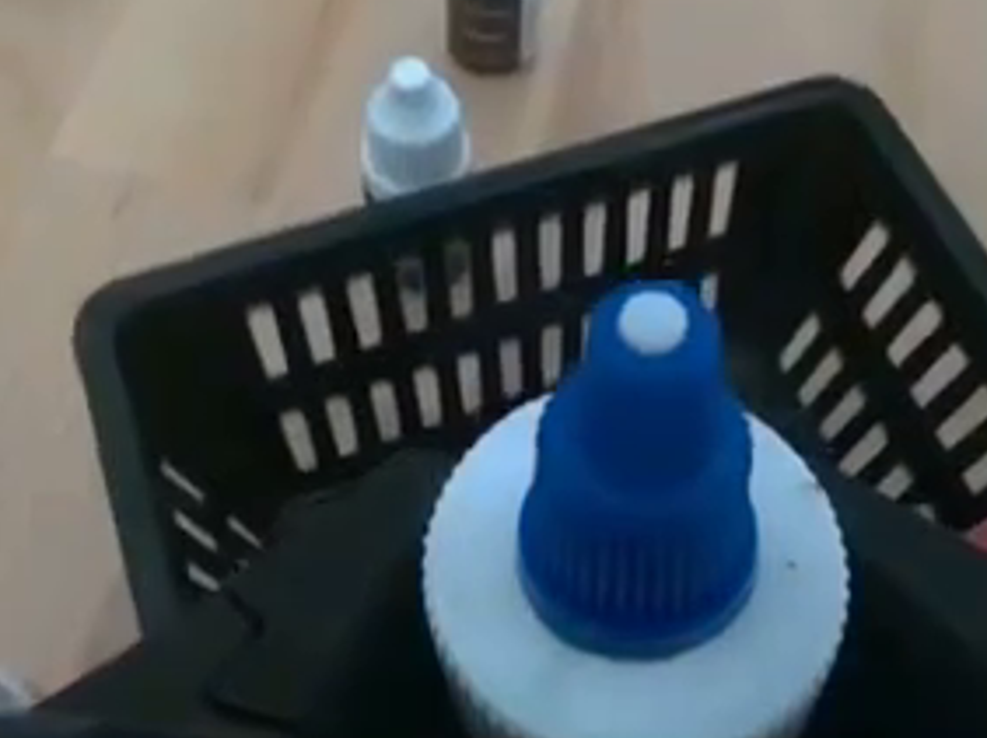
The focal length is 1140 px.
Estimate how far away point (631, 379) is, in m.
0.07
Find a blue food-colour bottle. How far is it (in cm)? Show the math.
Location: (635, 561)
Endpoints: (425, 606), (845, 598)
Span in pixels = √((845 − 425)² + (606 − 598)²) = 420 px
Physical span ≈ 2.9 cm
Distance = focal length × physical span ÷ span in pixels = 1140 × 2.9 ÷ 420 = 7.9 cm
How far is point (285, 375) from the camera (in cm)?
15.6
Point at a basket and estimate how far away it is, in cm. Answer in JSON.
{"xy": [337, 344], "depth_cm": 15.5}
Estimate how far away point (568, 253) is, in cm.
16.1
